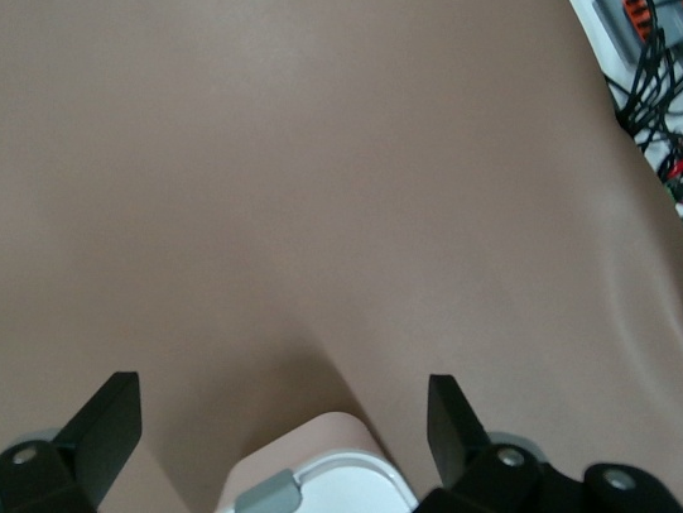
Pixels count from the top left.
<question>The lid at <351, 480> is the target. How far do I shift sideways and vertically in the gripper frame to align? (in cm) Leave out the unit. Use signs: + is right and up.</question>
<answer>[4.5, -21.4]</answer>
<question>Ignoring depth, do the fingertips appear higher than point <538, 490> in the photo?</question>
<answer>yes</answer>
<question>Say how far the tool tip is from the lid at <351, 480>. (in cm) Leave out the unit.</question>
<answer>35.5</answer>
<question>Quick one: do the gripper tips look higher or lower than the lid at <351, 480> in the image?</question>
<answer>higher</answer>
